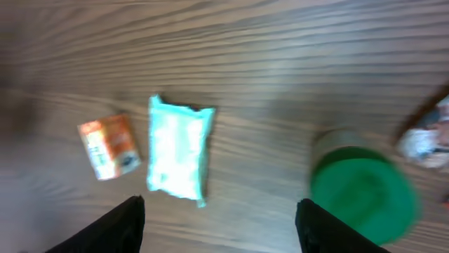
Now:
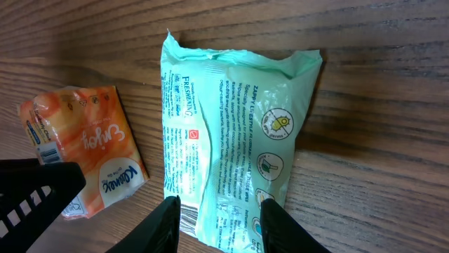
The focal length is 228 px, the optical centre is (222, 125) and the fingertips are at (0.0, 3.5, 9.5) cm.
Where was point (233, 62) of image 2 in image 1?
[180, 111]
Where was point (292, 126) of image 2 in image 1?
[203, 136]
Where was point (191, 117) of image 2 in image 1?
[164, 132]
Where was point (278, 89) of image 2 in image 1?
[197, 122]
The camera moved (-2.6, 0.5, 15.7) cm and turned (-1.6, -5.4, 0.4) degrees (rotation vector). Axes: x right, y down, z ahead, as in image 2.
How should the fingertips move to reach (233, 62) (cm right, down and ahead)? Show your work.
In image 1: (180, 111)
Lens distortion: small
Without the rotation = (180, 111) rotated by (1.6, 5.4, -0.4) degrees = (202, 105)
Disparity in y = 105 - 62 = 43 px
Pixels from centre = 105 - 125 = -20 px
Depth = (focal length * move down - pixels from centre * move ahead) / disparity = (228 * 0.5 - (-20) * 15.7) / 43 = (114 - (-314)) / 43 = 428 / 43 = 10.0 cm
Right of the camera = (x - centre x) * depth / focal length = (233 - 222) * 10.0 / 228 = 0.5 cm
Down from the camera = (y - centre y) * depth / focal length = (62 - 125) * 10.0 / 228 = -2.8 cm
Offset = (right, down, depth) - fingertips = (0.5, -2.8, 10.0) - (0.0, 3.5, 9.5) = (0.5, -6.3, 0.5) cm
Between the fingers? no
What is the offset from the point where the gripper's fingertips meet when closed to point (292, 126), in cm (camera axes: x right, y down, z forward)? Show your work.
In image 1: (203, 136)
Lens distortion: small
Without the rotation = (203, 136) rotated by (1.6, 5.4, -0.4) degrees = (225, 130)
Disparity in x = 225 - 292 = -67 px
Pixels from centre = 225 - 222 = 3 px
Depth = (focal length * move right - pixels from centre * move ahead) / disparity = (228 * (-2.6) - 3 * 15.7) / (-67) = (-592.8 - 47.1) / (-67) = -639.9 / (-67) = 9.6 cm
Right of the camera = (x - centre x) * depth / focal length = (292 - 222) * 9.6 / 228 = 2.9 cm
Down from the camera = (y - centre y) * depth / focal length = (126 - 125) * 9.6 / 228 = 0.0 cm
Offset = (right, down, depth) - fingertips = (2.9, 0.0, 9.6) - (0.0, 3.5, 9.5) = (2.9, -3.5, 0.1) cm
Between the fingers? no
